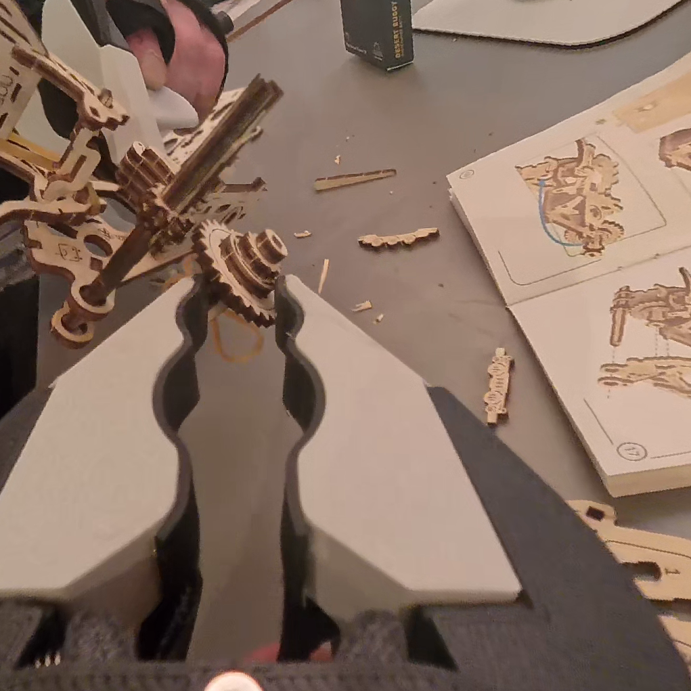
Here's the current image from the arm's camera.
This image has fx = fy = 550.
Along the camera's viewing axis, pixel column 164, row 86 is 22.9 cm out.
A string stretched from pixel column 606, row 421 to pixel column 551, row 278 would measure 7.3 cm.
Pixel column 615, row 618 and pixel column 604, row 130 sit about 23.7 cm from each other.
Going straight from pixel column 336, row 58 to pixel column 164, row 86 covers 32.8 cm.
Pixel column 551, row 278 is at a depth of 22.8 cm.
